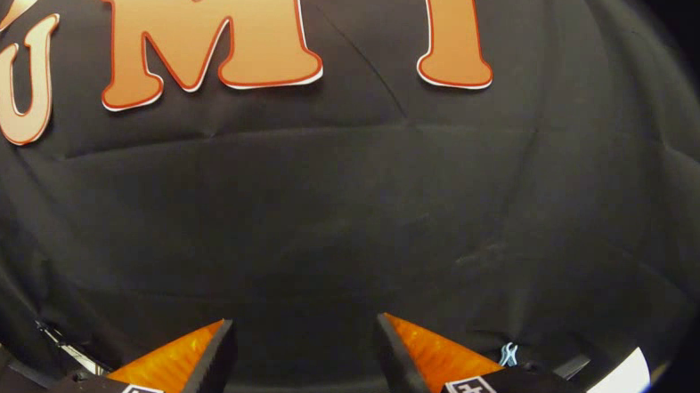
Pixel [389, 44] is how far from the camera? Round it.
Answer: 0.40 m.
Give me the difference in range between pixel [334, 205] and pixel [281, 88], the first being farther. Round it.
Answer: 0.09 m.
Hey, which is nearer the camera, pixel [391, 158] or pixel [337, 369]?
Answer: Pixel [391, 158].
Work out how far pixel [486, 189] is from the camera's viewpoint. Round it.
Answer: 0.55 m.
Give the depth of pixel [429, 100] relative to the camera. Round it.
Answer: 0.45 m.
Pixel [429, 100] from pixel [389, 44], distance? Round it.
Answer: 0.13 m.
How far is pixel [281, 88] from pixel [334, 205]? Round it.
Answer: 0.24 m.
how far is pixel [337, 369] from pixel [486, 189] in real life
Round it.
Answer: 0.70 m.
